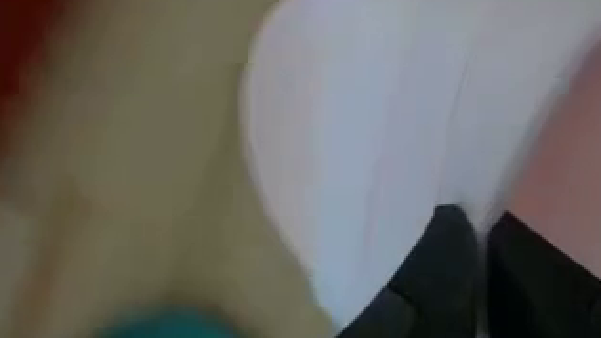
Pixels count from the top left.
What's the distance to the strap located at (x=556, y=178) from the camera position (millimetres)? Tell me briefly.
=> Roughly 167 mm.
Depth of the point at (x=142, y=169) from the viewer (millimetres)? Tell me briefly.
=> 403 mm.
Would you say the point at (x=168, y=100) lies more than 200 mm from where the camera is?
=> yes
